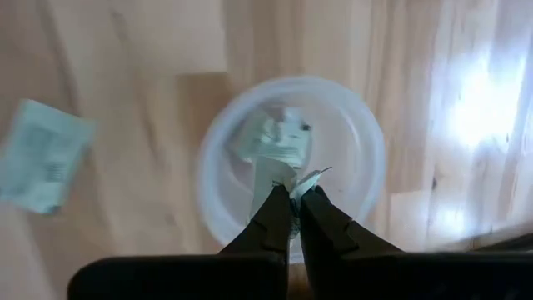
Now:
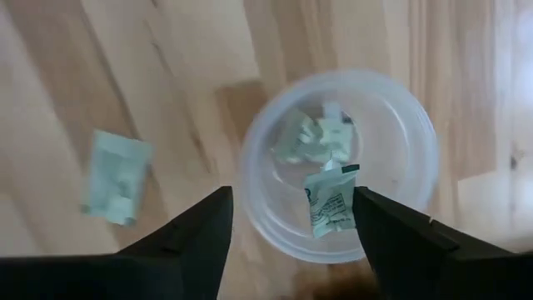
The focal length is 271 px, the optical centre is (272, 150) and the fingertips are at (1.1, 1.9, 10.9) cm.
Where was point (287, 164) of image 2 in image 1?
[244, 163]
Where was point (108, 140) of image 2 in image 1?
[38, 111]
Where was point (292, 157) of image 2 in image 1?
[249, 157]
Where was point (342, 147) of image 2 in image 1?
[298, 152]
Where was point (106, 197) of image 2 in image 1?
[27, 180]
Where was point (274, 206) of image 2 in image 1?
[227, 206]
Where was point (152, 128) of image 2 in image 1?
[99, 109]
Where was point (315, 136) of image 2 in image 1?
[274, 138]
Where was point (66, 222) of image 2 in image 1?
out of view
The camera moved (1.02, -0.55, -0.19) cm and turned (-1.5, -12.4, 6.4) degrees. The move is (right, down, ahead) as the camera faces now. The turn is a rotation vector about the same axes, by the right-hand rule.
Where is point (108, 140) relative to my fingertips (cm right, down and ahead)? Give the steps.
In image 1: (38, 111)
Lens distortion: small, but the parallax is too slight for a reliable depth
Estimated depth ≈ 16.9 cm
Right of the camera = (x - centre x) · depth / focal length = (108 - 272) · 16.9 / 271 = -10.2 cm
Down from the camera = (y - centre y) · depth / focal length = (140 - 150) · 16.9 / 271 = -0.6 cm
From the fingertips = (right, down, depth) - fingertips = (-10.2, -0.6, 16.9) - (1.1, 1.9, 10.9) = (-11.3, -2.5, 6.0) cm
Between the fingers? no
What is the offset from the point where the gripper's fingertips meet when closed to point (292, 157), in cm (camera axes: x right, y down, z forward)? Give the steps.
In image 1: (249, 157)
Lens distortion: small
With the camera's turn undone = (249, 157) rotated by (1.5, 12.4, -6.4) degrees = (308, 149)
Parallax in x = 308 - 292 = 16 px
Pixels from centre = 308 - 272 = 36 px
Depth = (focal length · move right - pixels from centre · move ahead) / parallax = (271 · 1.02 - 36 · (-0.19)) / 16 = (276.42 - (-6.84)) / 16 = 283.26 / 16 = 17.7 cm
Right of the camera = (x - centre x) · depth / focal length = (292 - 272) · 17.7 / 271 = 1.3 cm
Down from the camera = (y - centre y) · depth / focal length = (157 - 150) · 17.7 / 271 = 0.5 cm
From the fingertips = (right, down, depth) - fingertips = (1.3, 0.5, 17.7) - (1.1, 1.9, 10.9) = (0.2, -1.4, 6.8) cm
Between the fingers? no
